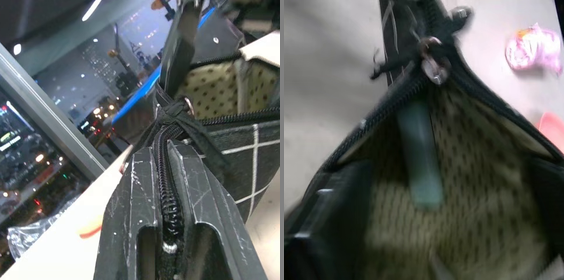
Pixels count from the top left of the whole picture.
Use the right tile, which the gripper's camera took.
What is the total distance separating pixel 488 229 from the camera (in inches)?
3.99

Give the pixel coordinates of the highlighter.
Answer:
[420,157]

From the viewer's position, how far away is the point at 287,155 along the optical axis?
0.151 metres

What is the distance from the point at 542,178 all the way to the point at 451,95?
45 millimetres

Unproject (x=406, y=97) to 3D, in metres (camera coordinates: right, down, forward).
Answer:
(-0.007, -0.016, 0.085)

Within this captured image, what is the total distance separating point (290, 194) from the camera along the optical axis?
14.7cm

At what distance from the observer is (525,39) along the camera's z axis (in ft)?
1.141

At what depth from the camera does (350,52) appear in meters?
0.196

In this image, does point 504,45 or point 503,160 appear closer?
point 503,160

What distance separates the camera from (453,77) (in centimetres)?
8.2

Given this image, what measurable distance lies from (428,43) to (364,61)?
134mm

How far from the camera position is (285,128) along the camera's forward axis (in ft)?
0.506

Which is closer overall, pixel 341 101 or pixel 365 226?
pixel 365 226

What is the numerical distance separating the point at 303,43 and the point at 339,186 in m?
0.157

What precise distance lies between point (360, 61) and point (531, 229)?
180 mm

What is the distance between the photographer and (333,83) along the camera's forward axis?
18.2 centimetres

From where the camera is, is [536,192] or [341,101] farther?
[341,101]

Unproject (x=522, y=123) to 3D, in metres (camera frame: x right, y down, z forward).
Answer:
(0.034, -0.006, 0.081)
